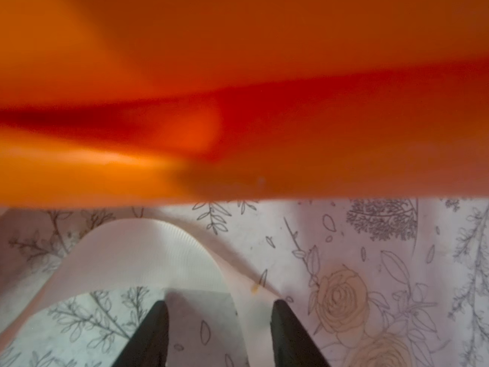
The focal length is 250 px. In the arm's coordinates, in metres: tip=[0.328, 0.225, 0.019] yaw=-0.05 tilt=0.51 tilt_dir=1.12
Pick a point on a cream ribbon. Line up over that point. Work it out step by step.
Cream ribbon: at (137, 250)
Where the gripper would land: (213, 305)
Error right in the image ≈ -0.029 m
Error up in the image ≈ 0.023 m
Image right, in the arm's axes = (cos(yaw), sin(yaw)) = (cos(-0.05), sin(-0.05)) = (0.999, -0.050)
Image up, in the arm's axes = (-sin(yaw), cos(yaw)) = (0.050, 0.999)
Move = error right × image right + error up × image up = -0.029 × (0.999, -0.050) + 0.023 × (0.050, 0.999) = (-0.028, 0.024) m
Goal = tip + move = (0.328, 0.225) + (-0.028, 0.024) = (0.300, 0.249) m
Distance to move = √((-0.028)² + 0.024²) = 0.037 m
Lined up already (within 0.02 m)? 0.037 ≥ 0.02, so no
